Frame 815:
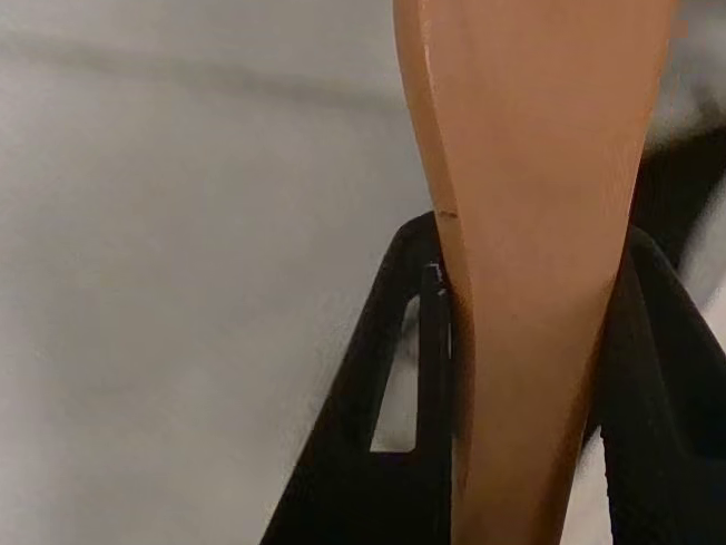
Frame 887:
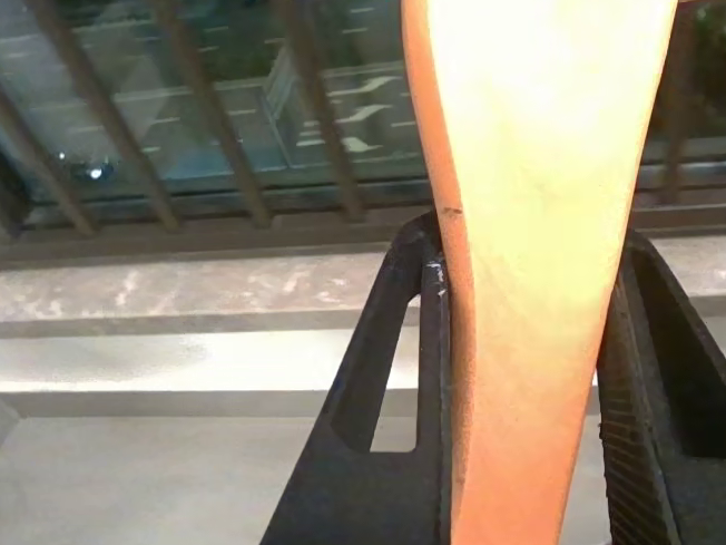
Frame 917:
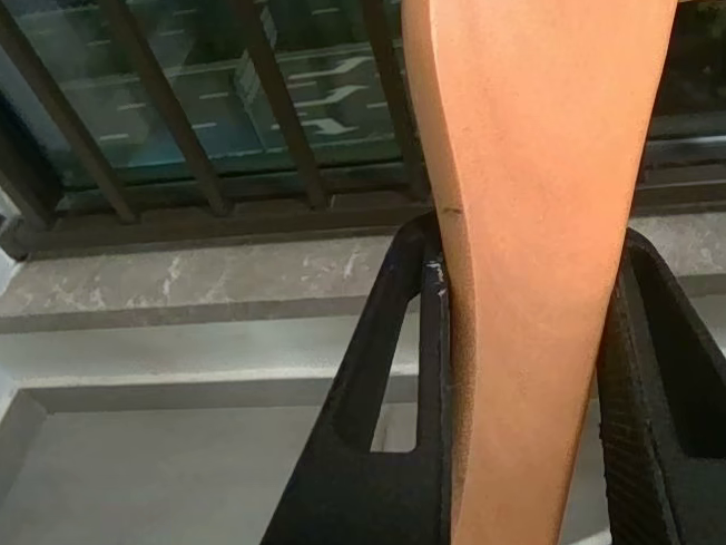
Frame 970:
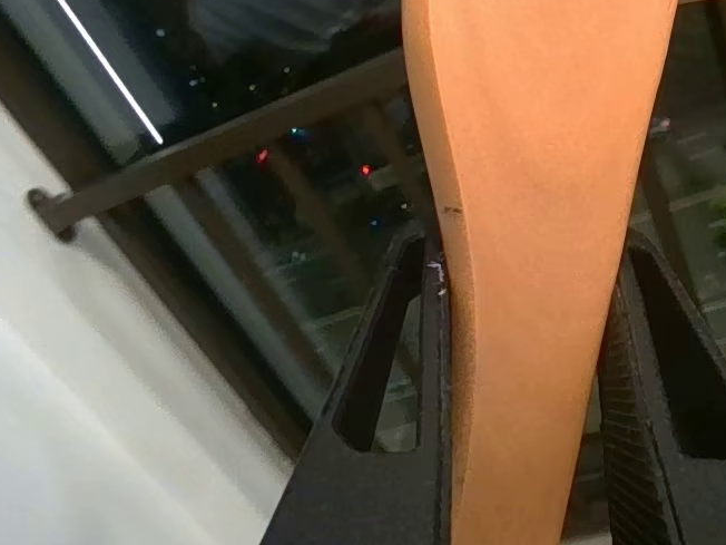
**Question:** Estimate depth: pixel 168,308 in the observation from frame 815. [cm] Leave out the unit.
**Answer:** 67.4

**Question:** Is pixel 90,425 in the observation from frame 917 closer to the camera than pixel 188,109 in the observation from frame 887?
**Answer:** No.

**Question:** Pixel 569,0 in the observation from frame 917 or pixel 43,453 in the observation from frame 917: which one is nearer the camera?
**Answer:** pixel 569,0 in the observation from frame 917

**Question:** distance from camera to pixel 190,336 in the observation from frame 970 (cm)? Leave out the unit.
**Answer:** 110.4

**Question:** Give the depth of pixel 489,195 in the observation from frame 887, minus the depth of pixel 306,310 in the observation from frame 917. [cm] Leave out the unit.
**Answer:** -80.3

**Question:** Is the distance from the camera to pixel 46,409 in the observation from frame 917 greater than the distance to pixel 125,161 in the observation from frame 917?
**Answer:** Yes.

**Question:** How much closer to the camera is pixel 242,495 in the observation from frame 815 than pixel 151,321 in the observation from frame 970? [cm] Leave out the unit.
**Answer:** 40.0

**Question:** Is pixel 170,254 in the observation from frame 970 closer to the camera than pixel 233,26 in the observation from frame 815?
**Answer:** No.

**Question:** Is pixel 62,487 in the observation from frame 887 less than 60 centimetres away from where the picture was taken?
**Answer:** No.

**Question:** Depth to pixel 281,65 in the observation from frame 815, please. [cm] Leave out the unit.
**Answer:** 63.1

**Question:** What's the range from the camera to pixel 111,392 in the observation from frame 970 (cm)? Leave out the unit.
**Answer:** 105.5

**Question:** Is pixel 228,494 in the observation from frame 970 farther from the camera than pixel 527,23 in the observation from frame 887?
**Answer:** Yes.

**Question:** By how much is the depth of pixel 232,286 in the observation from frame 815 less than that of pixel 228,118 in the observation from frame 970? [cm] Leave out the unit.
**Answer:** 27.4

